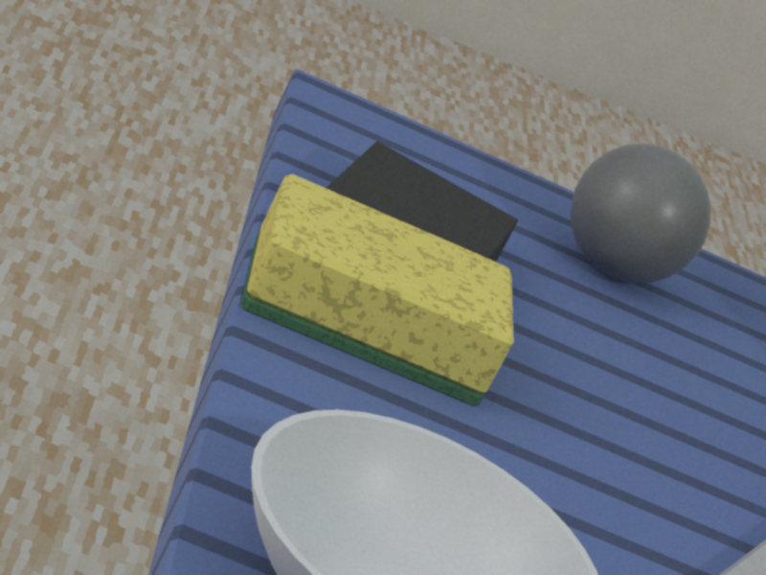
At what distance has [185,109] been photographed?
2.70m

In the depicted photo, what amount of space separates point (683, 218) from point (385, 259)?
0.650 ft

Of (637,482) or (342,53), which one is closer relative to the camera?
(637,482)

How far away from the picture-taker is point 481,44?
11.215 ft

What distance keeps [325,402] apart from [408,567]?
0.326 ft

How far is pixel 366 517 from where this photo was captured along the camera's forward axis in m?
0.70

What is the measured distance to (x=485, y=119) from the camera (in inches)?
124.44

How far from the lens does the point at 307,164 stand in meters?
0.96

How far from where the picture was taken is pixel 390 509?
2.323 feet

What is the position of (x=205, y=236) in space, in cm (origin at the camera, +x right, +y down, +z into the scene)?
(-20.7, -6.0, 241.8)

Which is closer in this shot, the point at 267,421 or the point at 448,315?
the point at 267,421

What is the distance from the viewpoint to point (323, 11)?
325.8 cm

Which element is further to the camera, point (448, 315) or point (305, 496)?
point (448, 315)

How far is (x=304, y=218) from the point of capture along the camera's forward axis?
823 mm

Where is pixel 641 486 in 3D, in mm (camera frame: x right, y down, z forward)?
(103, 79, 829)

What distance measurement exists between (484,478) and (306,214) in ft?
0.53

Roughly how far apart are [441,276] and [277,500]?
18.6 cm
